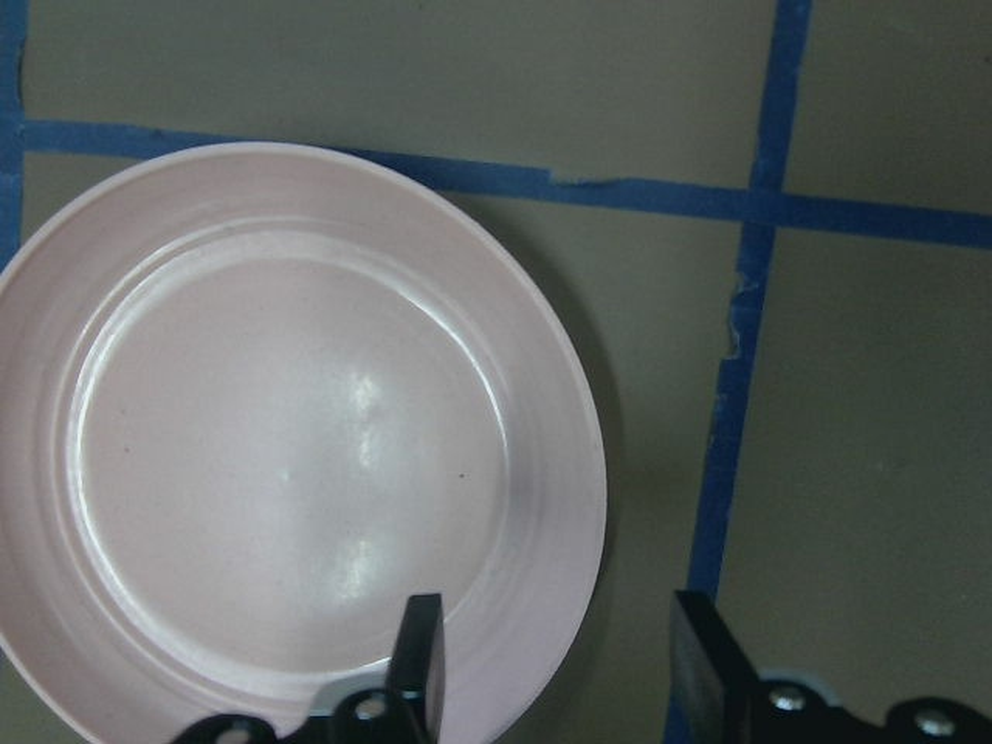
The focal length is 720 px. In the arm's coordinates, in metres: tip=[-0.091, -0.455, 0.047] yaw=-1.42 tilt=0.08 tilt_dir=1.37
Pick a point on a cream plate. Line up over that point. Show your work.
Cream plate: pixel (298, 403)
Going straight down, the gripper lands at: (558, 542)
Error right in the image ≈ -0.083 m
Error up in the image ≈ 0.044 m
Image right, in the arm's axes = (cos(yaw), sin(yaw)) = (cos(-1.42), sin(-1.42)) = (0.150, -0.989)
Image up, in the arm's axes = (-sin(yaw), cos(yaw)) = (0.989, 0.150)
Move = error right · image right + error up · image up = -0.083 · (0.150, -0.989) + 0.044 · (0.989, 0.150) = (0.031, 0.089) m
New position = tip + move = (-0.091, -0.455) + (0.031, 0.089) = (-0.060, -0.366) m
Distance to move = √(0.031² + 0.089²) = 0.094 m
Already lined up (within 0.02 m)? 0.094 ≥ 0.02, so no
